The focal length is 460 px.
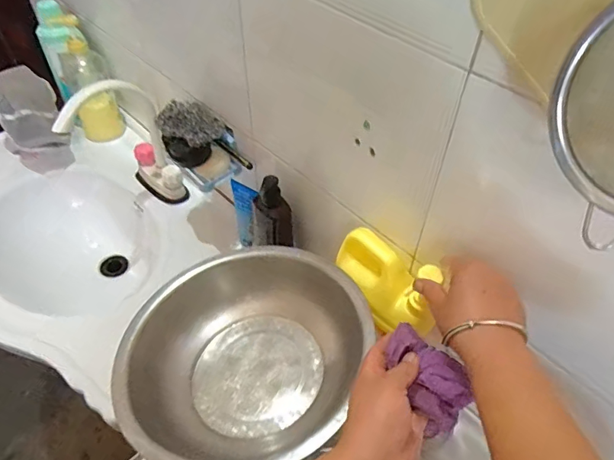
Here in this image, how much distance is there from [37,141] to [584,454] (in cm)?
108.1

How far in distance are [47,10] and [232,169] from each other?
1.882 ft

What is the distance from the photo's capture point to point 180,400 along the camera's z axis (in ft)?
1.729

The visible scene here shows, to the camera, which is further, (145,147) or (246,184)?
(145,147)

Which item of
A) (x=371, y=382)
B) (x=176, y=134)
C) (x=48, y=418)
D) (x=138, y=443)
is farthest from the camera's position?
(x=48, y=418)

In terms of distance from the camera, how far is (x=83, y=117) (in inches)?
41.71

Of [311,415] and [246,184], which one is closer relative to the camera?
[311,415]

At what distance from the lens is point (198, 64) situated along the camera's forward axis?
1.055 m

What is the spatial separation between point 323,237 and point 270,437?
1.177 feet

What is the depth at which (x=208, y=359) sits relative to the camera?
1.875ft

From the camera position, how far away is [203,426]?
1.662ft

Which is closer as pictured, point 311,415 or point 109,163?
point 311,415

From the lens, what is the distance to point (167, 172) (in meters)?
0.940

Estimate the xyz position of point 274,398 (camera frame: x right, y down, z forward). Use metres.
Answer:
(-0.037, 0.196, 0.523)

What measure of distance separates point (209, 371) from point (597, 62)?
0.496 metres

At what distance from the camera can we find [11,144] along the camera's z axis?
1073mm

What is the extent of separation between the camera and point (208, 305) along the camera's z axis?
1.927ft

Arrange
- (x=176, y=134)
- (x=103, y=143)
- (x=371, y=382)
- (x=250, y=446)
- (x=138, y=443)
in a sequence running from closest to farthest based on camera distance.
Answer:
(x=371, y=382) < (x=138, y=443) < (x=250, y=446) < (x=176, y=134) < (x=103, y=143)

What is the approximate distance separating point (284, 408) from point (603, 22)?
455 mm

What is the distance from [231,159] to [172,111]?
0.398 ft

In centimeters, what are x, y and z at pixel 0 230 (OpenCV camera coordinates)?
(-62.4, 0.3, 95.9)

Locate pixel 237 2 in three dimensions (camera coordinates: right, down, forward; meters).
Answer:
(-0.088, -0.290, 0.599)

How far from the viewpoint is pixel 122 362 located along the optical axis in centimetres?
51.4
